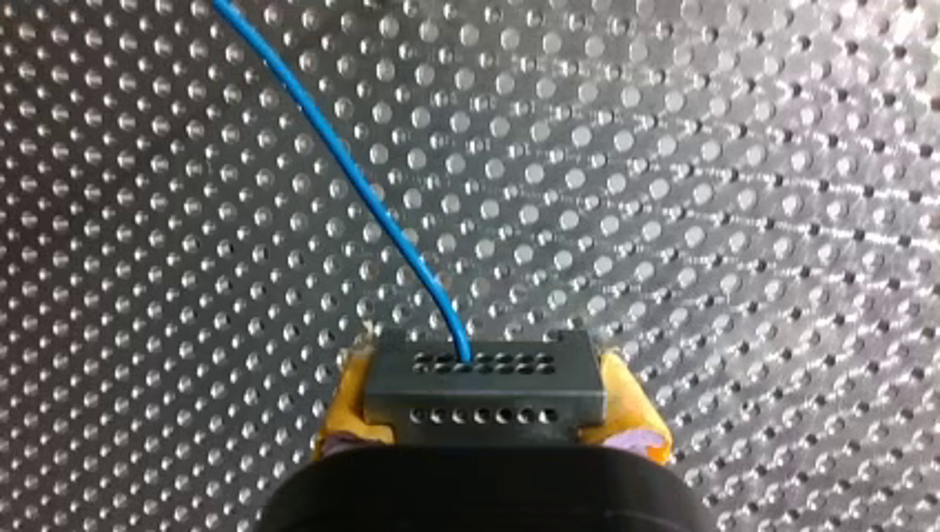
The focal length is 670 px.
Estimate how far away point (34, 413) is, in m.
0.40
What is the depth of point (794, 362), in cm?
32.5
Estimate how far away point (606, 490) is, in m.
0.08
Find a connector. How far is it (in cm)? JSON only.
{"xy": [484, 389], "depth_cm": 12.2}
